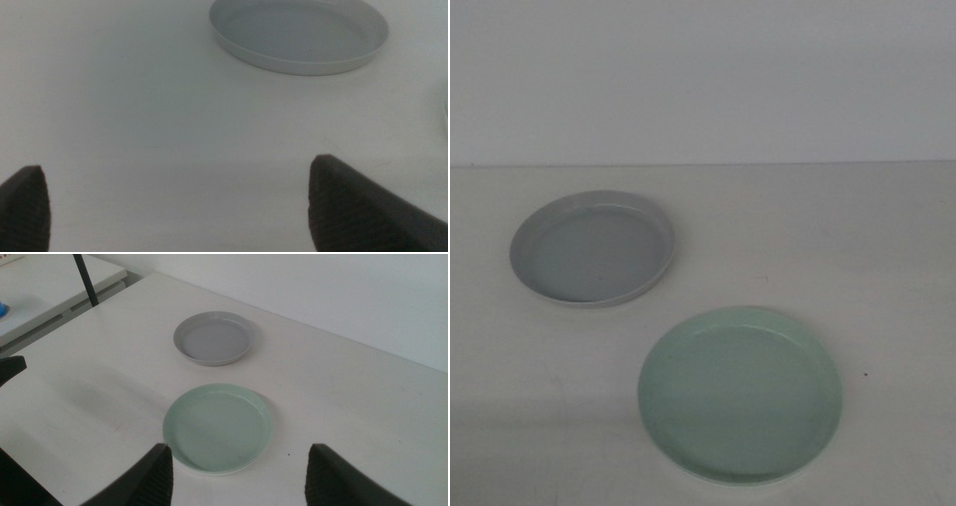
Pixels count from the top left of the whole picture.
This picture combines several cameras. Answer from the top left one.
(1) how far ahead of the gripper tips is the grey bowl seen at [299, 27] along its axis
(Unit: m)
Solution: 0.375
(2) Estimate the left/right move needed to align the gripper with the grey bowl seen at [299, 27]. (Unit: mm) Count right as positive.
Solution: 145
